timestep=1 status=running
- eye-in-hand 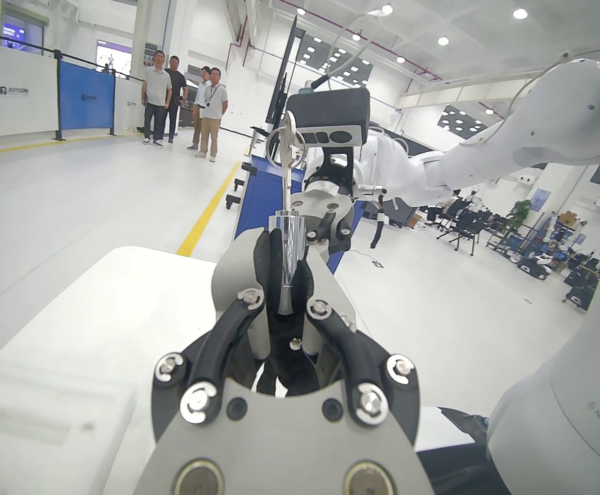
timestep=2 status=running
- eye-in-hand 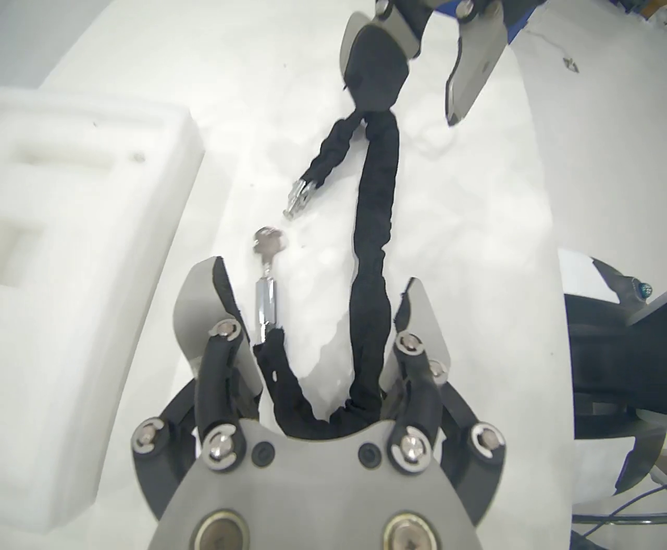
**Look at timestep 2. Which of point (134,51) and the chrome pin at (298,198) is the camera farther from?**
point (134,51)

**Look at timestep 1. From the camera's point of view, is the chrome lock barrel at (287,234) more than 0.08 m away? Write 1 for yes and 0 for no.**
1

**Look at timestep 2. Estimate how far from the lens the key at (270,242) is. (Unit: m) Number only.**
0.22

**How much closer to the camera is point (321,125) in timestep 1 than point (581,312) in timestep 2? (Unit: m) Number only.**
0.34

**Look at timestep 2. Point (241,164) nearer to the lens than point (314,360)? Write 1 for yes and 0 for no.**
0

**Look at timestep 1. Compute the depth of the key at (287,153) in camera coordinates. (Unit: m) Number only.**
0.12

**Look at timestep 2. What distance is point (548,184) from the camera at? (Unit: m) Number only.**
1.17

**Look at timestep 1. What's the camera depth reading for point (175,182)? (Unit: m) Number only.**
2.83

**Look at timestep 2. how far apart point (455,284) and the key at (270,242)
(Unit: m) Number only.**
0.18

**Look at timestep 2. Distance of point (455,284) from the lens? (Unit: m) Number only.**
0.24

